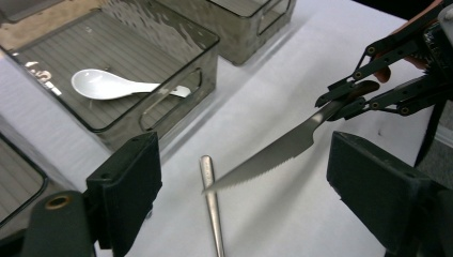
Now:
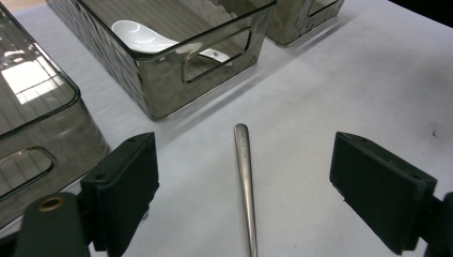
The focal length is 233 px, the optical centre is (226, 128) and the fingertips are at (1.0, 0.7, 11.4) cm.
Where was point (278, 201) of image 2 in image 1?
[243, 224]
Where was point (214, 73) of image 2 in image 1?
[174, 112]
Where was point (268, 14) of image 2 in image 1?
[214, 52]
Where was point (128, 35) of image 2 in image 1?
[89, 85]
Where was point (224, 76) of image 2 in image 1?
[186, 109]
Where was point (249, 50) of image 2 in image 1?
[203, 85]
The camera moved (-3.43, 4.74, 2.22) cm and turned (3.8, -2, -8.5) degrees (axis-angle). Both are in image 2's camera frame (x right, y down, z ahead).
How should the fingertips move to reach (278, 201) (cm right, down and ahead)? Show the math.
In image 1: (243, 224)
Lens distortion: small
Corrected for the turn = (243, 224) rotated by (-3.8, 2, 8.5) degrees = (236, 245)
Shift in y = 245 - 201 = 44 px
Pixels from centre = 245 - 128 = 117 px
Depth = (focal length · move down - pixels from centre · move ahead) / shift = (233 · 4.74 - 117 · 2.22) / 44 = (1104.42 - 259.74) / 44 = 844.68 / 44 = 19.2 cm
Right of the camera = (x - centre x) · depth / focal length = (278 - 226) · 19.2 / 233 = 4.3 cm
Down from the camera = (y - centre y) · depth / focal length = (201 - 128) · 19.2 / 233 = 6.0 cm
From the fingertips = (right, down, depth) - fingertips = (4.3, 6.0, 19.2) - (1.0, 0.7, 11.4) = (3.3, 5.3, 7.8) cm
Between the fingers? no
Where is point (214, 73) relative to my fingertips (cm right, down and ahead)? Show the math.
In image 1: (174, 112)
Lens distortion: small
Corrected for the turn = (174, 112) rotated by (-3.8, 2, 8.5) degrees = (184, 121)
Shift in y = 121 - 73 = 48 px
Pixels from centre = 121 - 128 = -7 px
Depth = (focal length · move down - pixels from centre · move ahead) / shift = (233 · 4.74 - (-7) · 2.22) / 48 = (1104.42 - (-15.54)) / 48 = 1119.96 / 48 = 23.3 cm
Right of the camera = (x - centre x) · depth / focal length = (214 - 226) · 23.3 / 233 = -1.2 cm
Down from the camera = (y - centre y) · depth / focal length = (73 - 128) · 23.3 / 233 = -5.5 cm
From the fingertips = (right, down, depth) - fingertips = (-1.2, -5.5, 23.3) - (1.0, 0.7, 11.4) = (-2.2, -6.2, 11.9) cm
Between the fingers? no
